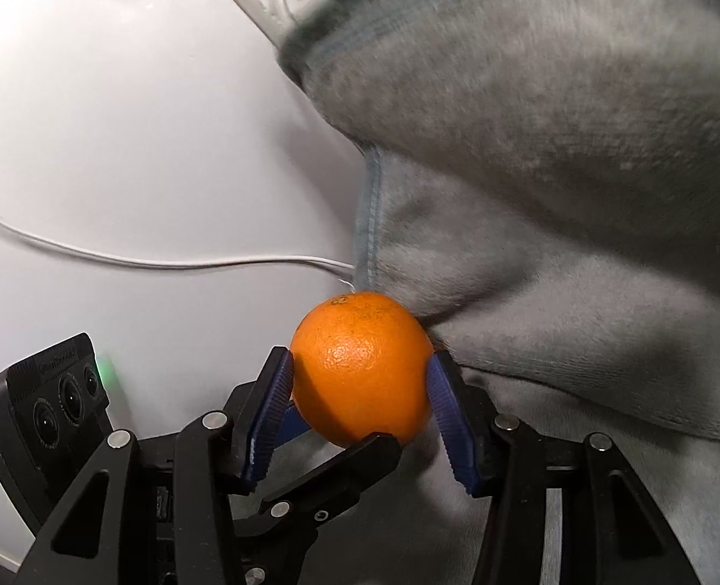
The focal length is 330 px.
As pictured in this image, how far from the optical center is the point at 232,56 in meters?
0.140

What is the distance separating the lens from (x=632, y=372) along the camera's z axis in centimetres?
8.6

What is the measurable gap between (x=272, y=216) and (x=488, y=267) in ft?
0.412

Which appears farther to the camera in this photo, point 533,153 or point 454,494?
point 454,494

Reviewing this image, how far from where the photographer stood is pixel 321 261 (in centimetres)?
21.4

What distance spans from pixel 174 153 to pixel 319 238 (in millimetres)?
105

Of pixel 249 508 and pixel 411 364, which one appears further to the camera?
pixel 249 508

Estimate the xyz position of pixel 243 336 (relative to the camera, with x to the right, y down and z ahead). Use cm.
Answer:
(-7.4, 2.9, 20.3)

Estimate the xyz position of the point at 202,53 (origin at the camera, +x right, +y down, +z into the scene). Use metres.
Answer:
(-0.086, -0.128, 0.131)

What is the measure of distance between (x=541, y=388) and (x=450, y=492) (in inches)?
2.46

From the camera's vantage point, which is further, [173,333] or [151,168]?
[173,333]

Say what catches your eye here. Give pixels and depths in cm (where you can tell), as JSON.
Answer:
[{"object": "orange", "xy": [359, 353], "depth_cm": 12.2}, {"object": "towel", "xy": [570, 202], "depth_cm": 8.8}, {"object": "white tabletop", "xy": [83, 148], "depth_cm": 11.5}, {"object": "thin white cable", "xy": [137, 262]}]

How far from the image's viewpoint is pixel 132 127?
5.00 inches

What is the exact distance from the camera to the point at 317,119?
18.1 centimetres

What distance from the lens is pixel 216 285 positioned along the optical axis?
0.602ft

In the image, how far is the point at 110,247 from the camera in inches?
5.57

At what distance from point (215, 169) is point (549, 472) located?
19.5cm

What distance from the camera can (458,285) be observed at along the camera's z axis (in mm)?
138
